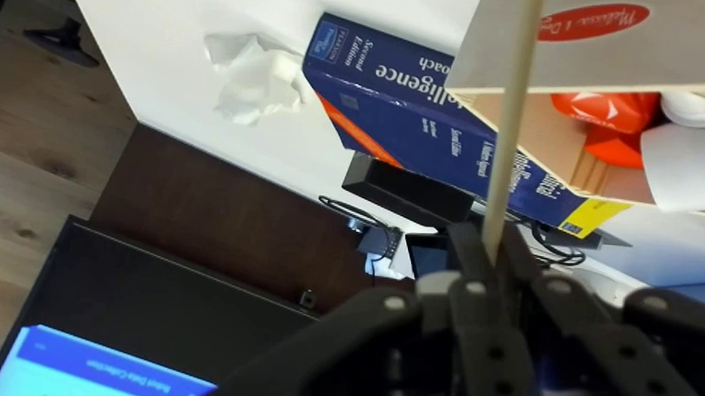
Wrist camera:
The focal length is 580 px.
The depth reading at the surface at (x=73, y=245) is 144.8 centimetres.
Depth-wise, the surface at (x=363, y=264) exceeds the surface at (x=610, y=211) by 132.2 centimetres.
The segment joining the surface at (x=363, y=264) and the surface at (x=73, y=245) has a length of 78.0 centimetres.
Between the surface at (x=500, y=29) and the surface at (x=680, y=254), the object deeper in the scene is the surface at (x=680, y=254).
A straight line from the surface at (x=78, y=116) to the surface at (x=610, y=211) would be 180.9 centimetres long.
